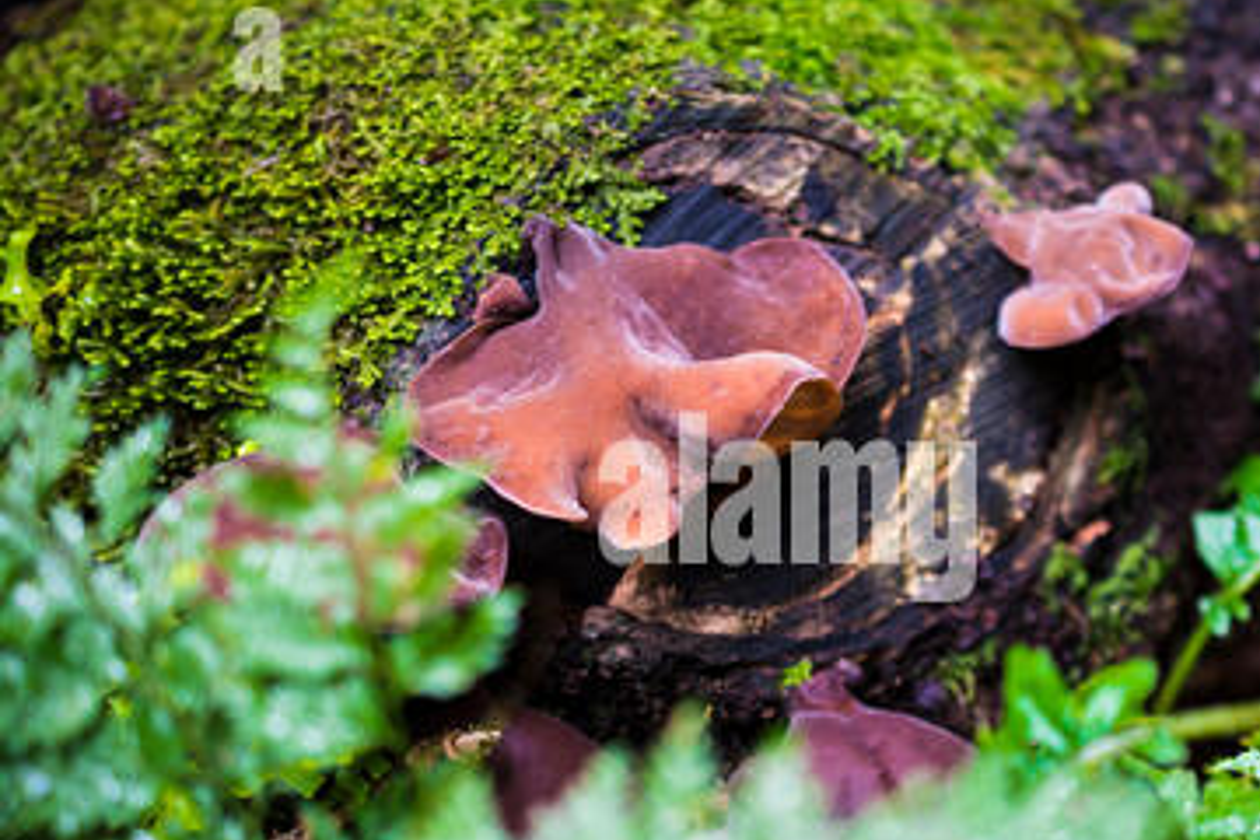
which is nearer, the brown fungus cap located at column 638, row 369 or the surface at column 152, row 134
the brown fungus cap located at column 638, row 369
So how far away from us is the surface at column 950, row 117 in this picture?
0.247 m
What's the camera depth reading for the surface at column 467, row 64?
0.233 m
Along the viewing direction, how far away is the surface at column 1104, row 239?
0.232 m
Give me the direct distance from the brown fungus cap located at column 638, row 369 to the surface at column 467, row 64.
0.077 m
